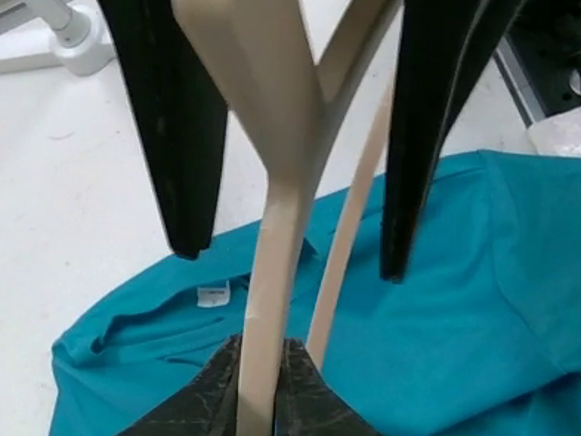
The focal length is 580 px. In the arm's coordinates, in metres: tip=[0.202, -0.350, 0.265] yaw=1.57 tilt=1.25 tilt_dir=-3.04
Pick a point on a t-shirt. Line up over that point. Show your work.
T-shirt: at (531, 328)
Going straight down, the gripper lands at: (388, 433)
Gap right in the image ~ 0.089 m
Gap up in the image ~ 0.053 m
Image right, in the arm's axes = (cos(yaw), sin(yaw)) = (cos(1.57), sin(1.57)) = (0.001, 1.000)
Image up, in the arm's axes = (-sin(yaw), cos(yaw)) = (-1.000, 0.001)
Move = gap right * image right + gap up * image up = 0.089 * (0.001, 1.000) + 0.053 * (-1.000, 0.001) = (-0.053, 0.089) m
New position = tip + move = (0.202, -0.350) + (-0.053, 0.089) = (0.149, -0.261) m
Distance to move = sqrt((-0.053)**2 + 0.089**2) = 0.104 m
Lined up already (within 0.02 m)? 0.104 >= 0.02, so no
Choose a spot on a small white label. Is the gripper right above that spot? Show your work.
Small white label: at (209, 296)
Going straight down, the gripper lands at: (388, 433)
Gap right in the image ~ -0.126 m
Gap up in the image ~ 0.105 m
Image right, in the arm's axes = (cos(yaw), sin(yaw)) = (cos(1.57), sin(1.57)) = (0.001, 1.000)
Image up, in the arm's axes = (-sin(yaw), cos(yaw)) = (-1.000, 0.001)
Move = gap right * image right + gap up * image up = -0.126 * (0.001, 1.000) + 0.105 * (-1.000, 0.001) = (-0.105, -0.126) m
New position = tip + move = (0.202, -0.350) + (-0.105, -0.126) = (0.097, -0.476) m
Distance to move = sqrt((-0.105)**2 + (-0.126)**2) = 0.164 m
Lined up (within 0.02 m)? 0.164 >= 0.02, so no
